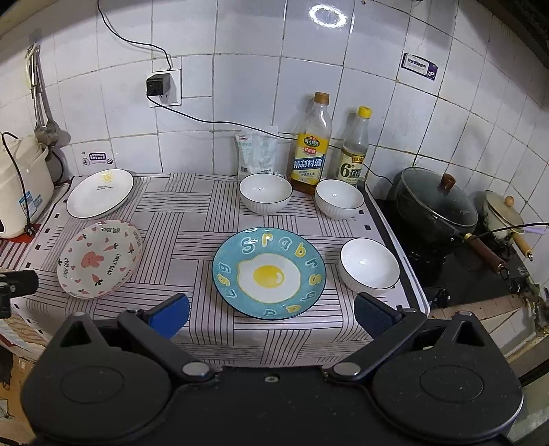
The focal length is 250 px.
the lidded black pot at x=436, y=205 to the pink rabbit plate at x=100, y=257 depth separation: 80 millimeters.
the white bag at x=257, y=154 vs the blue fried-egg plate at x=268, y=272 closest: The blue fried-egg plate.
the white sun plate at x=100, y=192 camera depth: 580 millimeters.
the white bag at x=257, y=154 ↔ the pink rabbit plate at x=100, y=257 distance: 435 millimeters.
range to pixel x=84, y=64: 401 millimeters.
